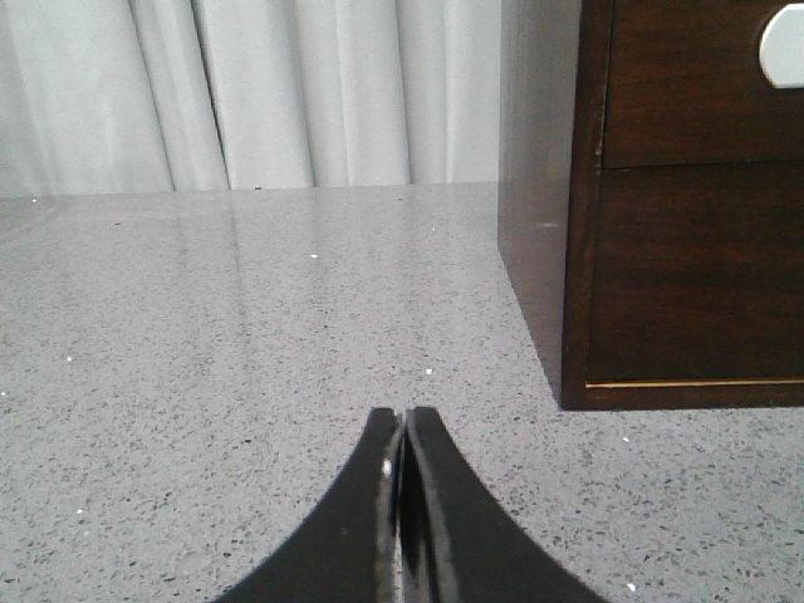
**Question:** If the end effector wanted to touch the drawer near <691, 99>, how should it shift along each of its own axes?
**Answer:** right by 0.115 metres; up by 0.051 metres; forward by 0.154 metres

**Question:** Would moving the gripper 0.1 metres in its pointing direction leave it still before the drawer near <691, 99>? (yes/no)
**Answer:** yes

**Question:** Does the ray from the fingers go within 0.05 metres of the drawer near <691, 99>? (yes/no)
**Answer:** no

